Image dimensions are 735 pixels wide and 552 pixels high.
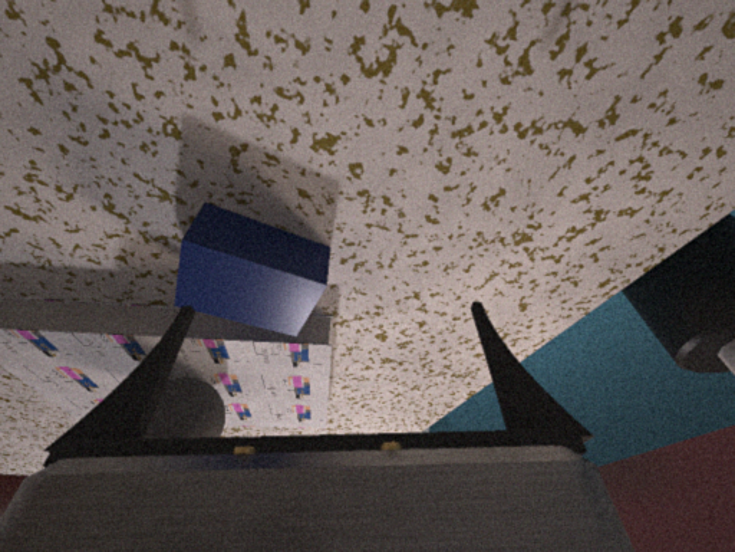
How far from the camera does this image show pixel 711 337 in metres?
0.206

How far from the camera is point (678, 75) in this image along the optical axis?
0.116m

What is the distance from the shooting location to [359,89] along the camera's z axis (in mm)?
118

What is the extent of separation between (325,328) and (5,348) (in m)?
0.196

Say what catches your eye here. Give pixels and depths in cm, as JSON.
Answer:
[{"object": "book", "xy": [213, 351], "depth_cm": 20.2}, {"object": "ball", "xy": [188, 411], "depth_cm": 19.4}, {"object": "block", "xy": [250, 270], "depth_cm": 14.5}]

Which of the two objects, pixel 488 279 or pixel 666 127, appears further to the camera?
pixel 488 279

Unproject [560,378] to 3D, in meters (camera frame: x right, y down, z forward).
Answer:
(1.412, 0.750, 2.329)

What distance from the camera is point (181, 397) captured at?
197 millimetres

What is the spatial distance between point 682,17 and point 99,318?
0.303 meters

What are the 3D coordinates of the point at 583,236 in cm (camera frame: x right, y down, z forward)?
(11.5, -2.1, 17.0)

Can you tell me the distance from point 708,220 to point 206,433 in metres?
0.305

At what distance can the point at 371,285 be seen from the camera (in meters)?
0.195

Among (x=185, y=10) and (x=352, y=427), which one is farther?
(x=352, y=427)

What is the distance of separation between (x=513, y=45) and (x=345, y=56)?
0.189 ft

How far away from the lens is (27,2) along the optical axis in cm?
9.9

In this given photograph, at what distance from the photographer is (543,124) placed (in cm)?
12.8

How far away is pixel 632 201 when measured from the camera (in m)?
0.155
